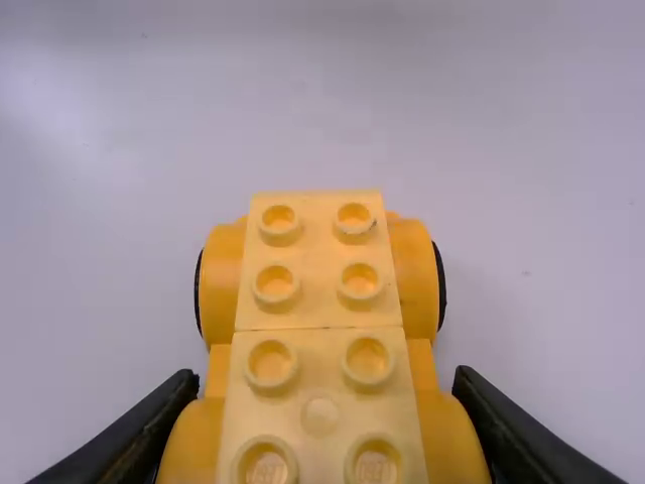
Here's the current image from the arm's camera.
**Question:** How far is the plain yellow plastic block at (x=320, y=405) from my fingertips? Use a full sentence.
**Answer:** The plain yellow plastic block at (x=320, y=405) lies roughly 3.1 cm from the fingertips.

